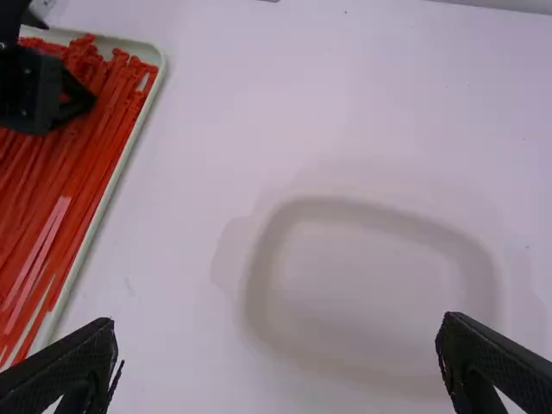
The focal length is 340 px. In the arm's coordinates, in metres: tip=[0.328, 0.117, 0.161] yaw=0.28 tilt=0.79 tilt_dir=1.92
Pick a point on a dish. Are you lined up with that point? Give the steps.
Dish: at (371, 285)
Spot straight below the gripper: (298, 329)
Offset right in the picture ≈ 0.062 m
Offset up in the picture ≈ 0.034 m
Picture right, in the arm's axes = (cos(yaw), sin(yaw)) = (cos(0.28), sin(0.28)) = (0.961, 0.276)
Picture up, in the arm's axes = (-sin(yaw), cos(yaw)) = (-0.276, 0.961)
Move = offset right × picture right + offset up × picture up = 0.062 × (0.961, 0.276) + 0.034 × (-0.276, 0.961) = (0.050, 0.050) m
Goal = tip + move = (0.328, 0.117) + (0.050, 0.050) = (0.378, 0.167) m
Length of the move = √(0.050² + 0.050²) = 0.071 m
Lined up (within 0.02 m)? 0.071 ≥ 0.02, so no
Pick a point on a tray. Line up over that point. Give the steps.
Tray: at (130, 142)
Spot straight below the gripper: (298, 329)
Offset right in the picture ≈ -0.162 m
Offset up in the picture ≈ 0.178 m
Picture right, in the arm's axes = (cos(yaw), sin(yaw)) = (cos(0.28), sin(0.28)) = (0.961, 0.276)
Picture up, in the arm's axes = (-sin(yaw), cos(yaw)) = (-0.276, 0.961)
Move = offset right × picture right + offset up × picture up = -0.162 × (0.961, 0.276) + 0.178 × (-0.276, 0.961) = (-0.205, 0.126) m
Goal = tip + move = (0.328, 0.117) + (-0.205, 0.126) = (0.123, 0.243) m
Length of the move = √((-0.205)² + 0.126²) = 0.241 m
Lined up already (within 0.02 m)? 0.241 ≥ 0.02, so no
